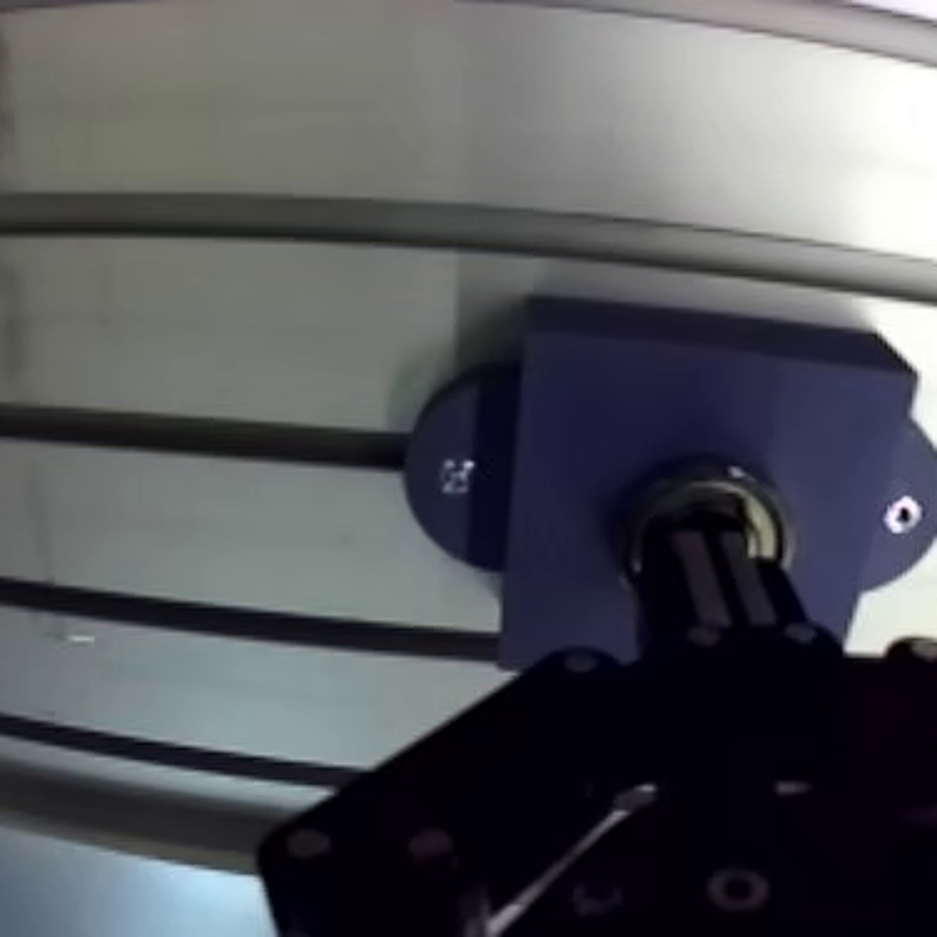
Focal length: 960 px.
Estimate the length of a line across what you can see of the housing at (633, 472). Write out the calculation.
Real size ≈ 11.3 cm
Endpoints: (408, 495), (931, 442)
Size in pixels = √((931 − 408)² + (495 − 442)²) = 526 px
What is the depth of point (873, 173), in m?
0.18
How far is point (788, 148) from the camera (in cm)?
17.5
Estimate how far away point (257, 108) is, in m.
0.17
